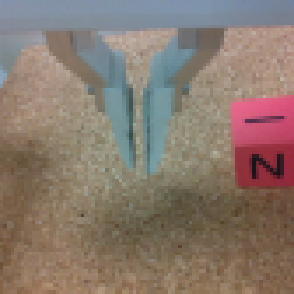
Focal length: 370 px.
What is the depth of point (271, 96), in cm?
25.4
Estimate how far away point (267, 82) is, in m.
0.264
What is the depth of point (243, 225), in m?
0.194
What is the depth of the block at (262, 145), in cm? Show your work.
True span: about 4.6 cm
Edges: (262, 99), (262, 183)
Span in pixels = 183 - 99 = 84 px
Distance = focal length * true span / span in pixels = 370 * 4.6 / 84 = 20.3 cm
